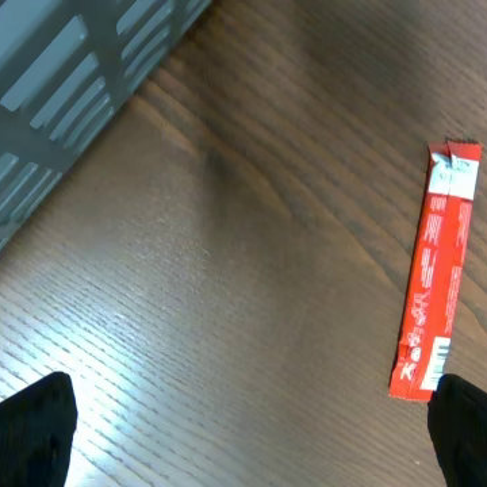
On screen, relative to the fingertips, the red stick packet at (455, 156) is higher.
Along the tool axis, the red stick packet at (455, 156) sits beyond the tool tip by 18.9 cm.
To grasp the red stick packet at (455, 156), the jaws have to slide right.
